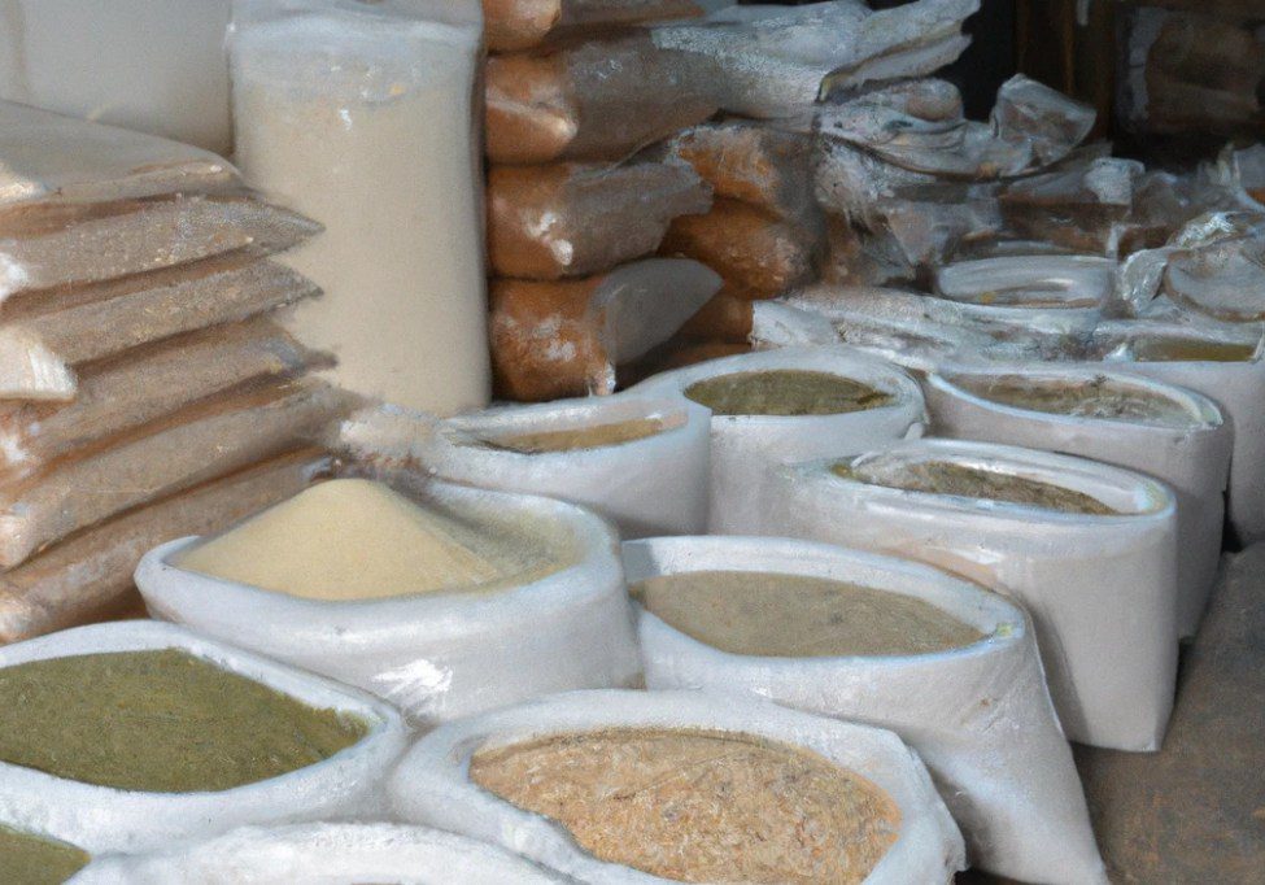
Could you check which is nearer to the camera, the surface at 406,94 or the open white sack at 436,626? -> the open white sack at 436,626
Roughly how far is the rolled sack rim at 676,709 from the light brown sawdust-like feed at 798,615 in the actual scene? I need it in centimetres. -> 26.0 centimetres
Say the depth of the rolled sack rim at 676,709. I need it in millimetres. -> 1942 millimetres
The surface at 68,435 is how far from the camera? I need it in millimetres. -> 2127 millimetres
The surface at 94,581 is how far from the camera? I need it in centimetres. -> 216.8 centimetres
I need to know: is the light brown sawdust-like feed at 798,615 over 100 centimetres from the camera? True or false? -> true
